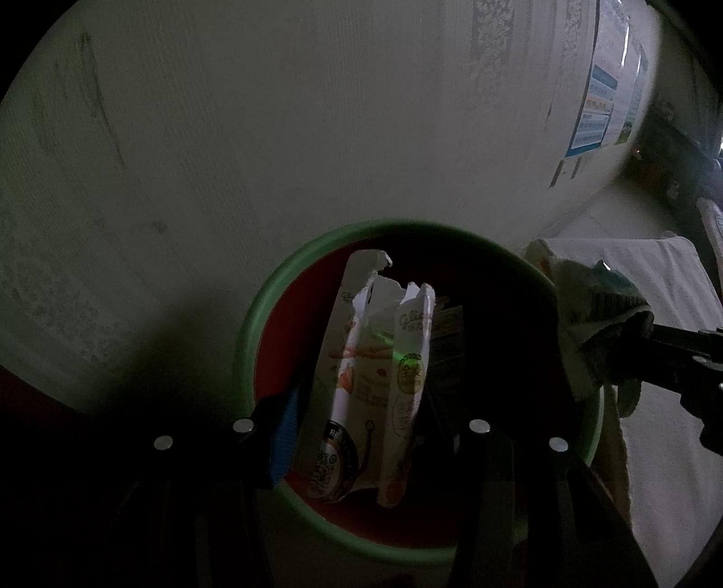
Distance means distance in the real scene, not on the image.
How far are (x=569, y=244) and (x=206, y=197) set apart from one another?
0.35m

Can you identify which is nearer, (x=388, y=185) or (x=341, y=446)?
(x=341, y=446)

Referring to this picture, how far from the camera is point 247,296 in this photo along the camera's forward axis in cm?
27.8

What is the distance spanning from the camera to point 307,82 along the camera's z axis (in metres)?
0.16

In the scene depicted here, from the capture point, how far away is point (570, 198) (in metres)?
0.70

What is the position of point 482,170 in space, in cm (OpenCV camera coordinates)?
(17.7, -20.0, 34.9)

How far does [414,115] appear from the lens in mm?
225

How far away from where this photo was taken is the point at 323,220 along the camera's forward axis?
0.27m

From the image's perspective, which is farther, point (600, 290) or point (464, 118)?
point (464, 118)

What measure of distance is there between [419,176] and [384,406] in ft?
0.93

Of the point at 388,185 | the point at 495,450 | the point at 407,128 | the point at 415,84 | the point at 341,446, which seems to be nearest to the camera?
the point at 495,450

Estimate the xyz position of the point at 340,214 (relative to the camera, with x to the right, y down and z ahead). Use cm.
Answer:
(-2.2, -9.4, 27.5)

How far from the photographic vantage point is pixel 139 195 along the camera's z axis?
142mm

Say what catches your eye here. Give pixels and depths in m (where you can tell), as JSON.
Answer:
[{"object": "torn white snack wrapper", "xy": [362, 362], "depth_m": 0.096}, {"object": "pale wall", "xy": [316, 113], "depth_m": 0.181}, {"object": "green-rimmed bin", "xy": [246, 335]}]

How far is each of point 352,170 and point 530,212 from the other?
1.797 ft

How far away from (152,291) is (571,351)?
1.004 feet

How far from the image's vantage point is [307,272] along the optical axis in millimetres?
180

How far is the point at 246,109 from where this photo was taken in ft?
0.49
